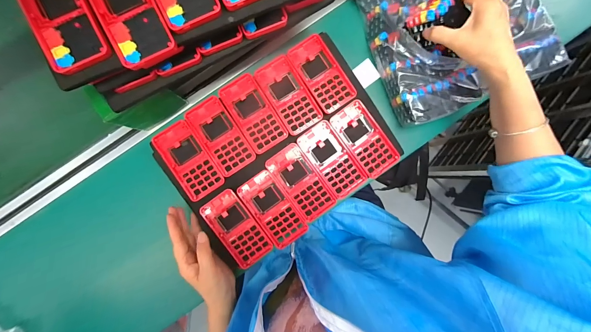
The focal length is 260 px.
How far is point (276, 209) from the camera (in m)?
0.410
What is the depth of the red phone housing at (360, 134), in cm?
42.1
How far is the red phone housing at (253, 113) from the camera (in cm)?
41.2
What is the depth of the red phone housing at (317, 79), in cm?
41.8
